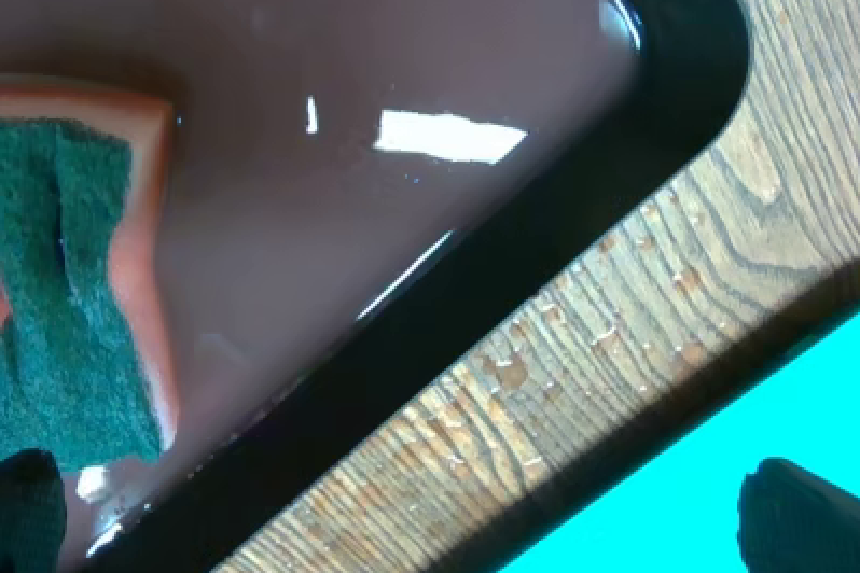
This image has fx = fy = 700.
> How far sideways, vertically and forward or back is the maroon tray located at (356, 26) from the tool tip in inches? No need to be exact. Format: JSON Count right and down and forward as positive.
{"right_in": 0, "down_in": -2, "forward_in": 5}
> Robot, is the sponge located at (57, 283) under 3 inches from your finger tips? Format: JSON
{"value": false}
